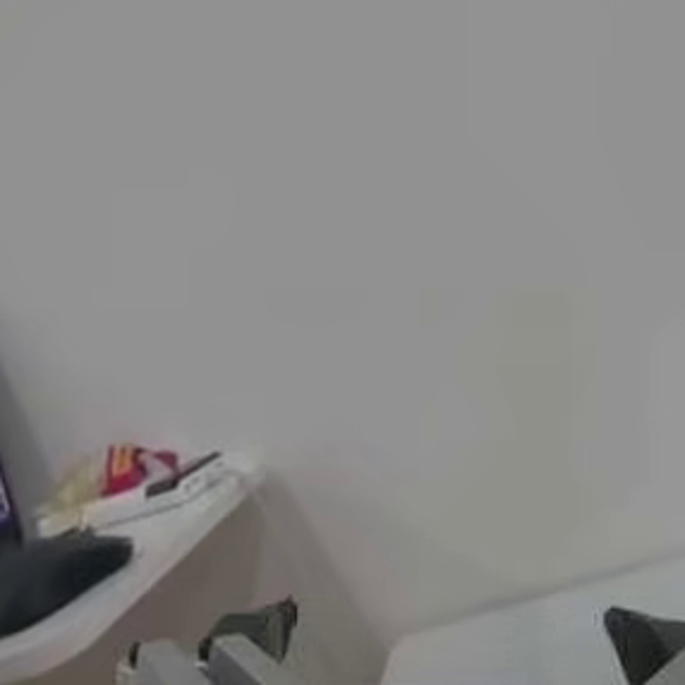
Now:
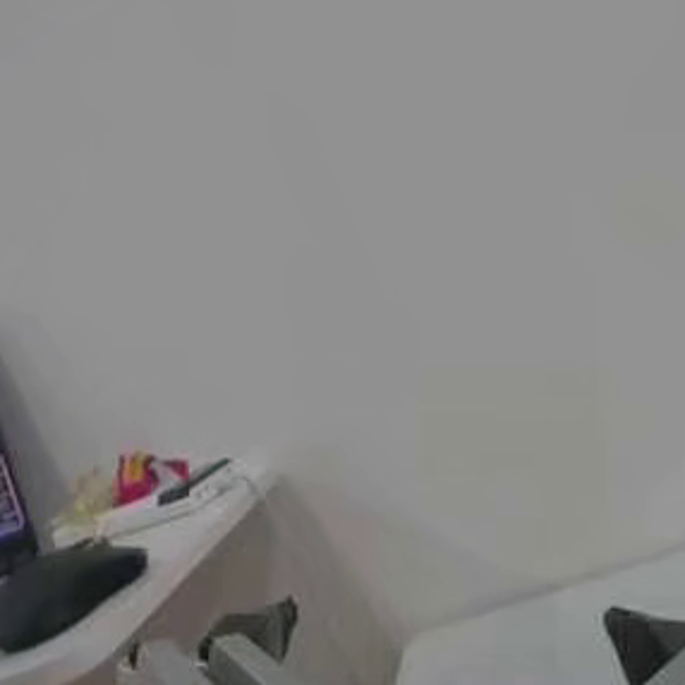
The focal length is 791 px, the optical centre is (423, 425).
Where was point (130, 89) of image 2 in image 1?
[131, 77]
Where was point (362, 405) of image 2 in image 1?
[356, 402]
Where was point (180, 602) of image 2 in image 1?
[161, 595]
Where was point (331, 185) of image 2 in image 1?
[331, 179]
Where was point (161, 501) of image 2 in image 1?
[149, 493]
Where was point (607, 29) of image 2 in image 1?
[612, 31]
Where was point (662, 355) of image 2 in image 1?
[658, 360]
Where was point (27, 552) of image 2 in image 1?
[11, 540]
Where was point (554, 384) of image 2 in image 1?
[549, 386]
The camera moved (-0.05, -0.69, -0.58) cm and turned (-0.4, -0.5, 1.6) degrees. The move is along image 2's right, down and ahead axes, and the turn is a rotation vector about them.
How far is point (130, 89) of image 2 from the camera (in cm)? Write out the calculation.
Match in image 1: (131, 77)
Lens distortion: small
Without the rotation = (131, 77) rotated by (0.4, 0.5, -1.6) degrees = (128, 80)
Disparity in y = 80 - 89 = -9 px, too small to triangulate
Estimated depth: about 68.9 cm
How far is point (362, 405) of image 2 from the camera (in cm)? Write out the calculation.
Match in image 1: (356, 402)
Lens distortion: small
Without the rotation = (356, 402) rotated by (0.4, 0.5, -1.6) degrees = (362, 398)
Disparity in y = 398 - 405 = -7 px, too small to triangulate
Estimated depth: about 72.5 cm
